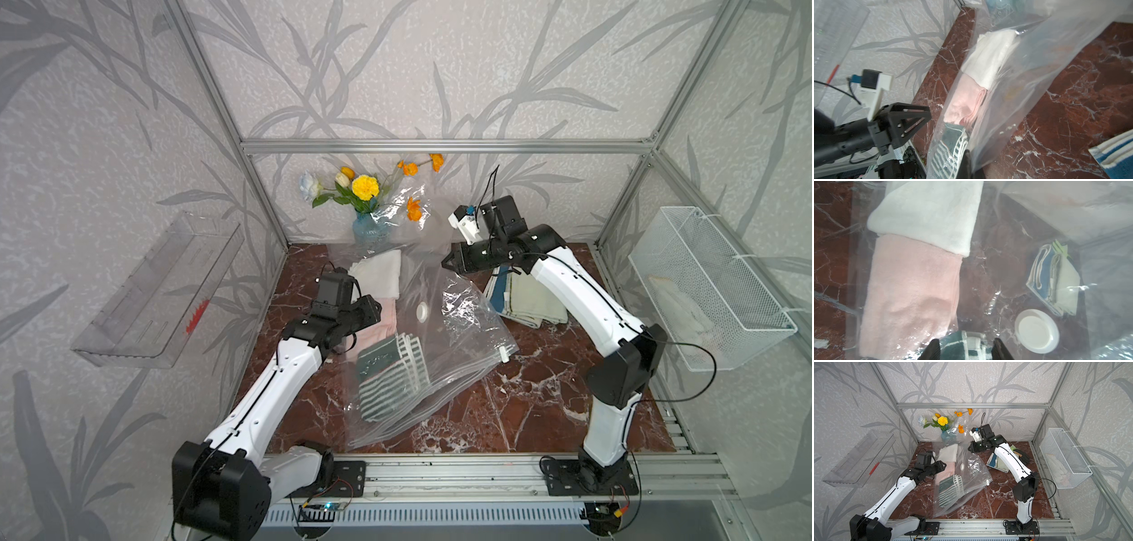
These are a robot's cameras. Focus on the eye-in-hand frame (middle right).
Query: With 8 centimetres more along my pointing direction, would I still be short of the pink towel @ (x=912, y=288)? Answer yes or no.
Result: Yes
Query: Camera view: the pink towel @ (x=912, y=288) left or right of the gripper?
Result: Left
